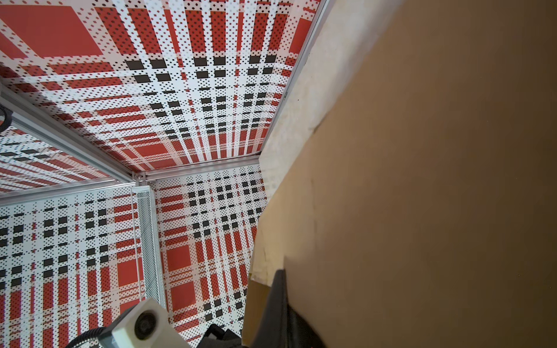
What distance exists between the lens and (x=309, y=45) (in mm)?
329

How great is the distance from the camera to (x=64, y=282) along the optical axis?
0.611 metres

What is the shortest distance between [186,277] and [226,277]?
0.133 m

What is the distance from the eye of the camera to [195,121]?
1.716 feet

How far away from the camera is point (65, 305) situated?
60.0 centimetres

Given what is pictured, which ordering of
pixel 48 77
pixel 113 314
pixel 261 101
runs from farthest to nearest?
pixel 113 314
pixel 261 101
pixel 48 77

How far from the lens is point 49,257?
2.026ft

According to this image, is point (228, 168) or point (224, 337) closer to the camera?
point (224, 337)

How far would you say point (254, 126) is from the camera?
0.633 metres

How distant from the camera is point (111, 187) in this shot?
0.688 metres

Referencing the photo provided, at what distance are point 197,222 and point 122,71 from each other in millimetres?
527

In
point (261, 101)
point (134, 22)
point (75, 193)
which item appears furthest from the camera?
point (75, 193)

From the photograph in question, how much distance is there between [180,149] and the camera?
64.1 centimetres

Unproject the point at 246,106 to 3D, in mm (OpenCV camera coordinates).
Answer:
(-84, -170, 531)

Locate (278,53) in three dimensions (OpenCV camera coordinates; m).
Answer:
(0.000, -0.226, 0.390)

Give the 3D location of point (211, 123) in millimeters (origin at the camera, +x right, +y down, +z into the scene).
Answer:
(-185, -132, 552)

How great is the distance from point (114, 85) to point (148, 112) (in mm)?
91

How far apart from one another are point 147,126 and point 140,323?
16.76 inches

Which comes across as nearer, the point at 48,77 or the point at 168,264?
the point at 48,77

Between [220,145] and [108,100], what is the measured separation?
33.4cm

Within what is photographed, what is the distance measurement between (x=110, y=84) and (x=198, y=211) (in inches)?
19.34

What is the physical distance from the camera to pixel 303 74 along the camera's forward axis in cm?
34.1

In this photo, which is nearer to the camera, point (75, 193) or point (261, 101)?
point (261, 101)
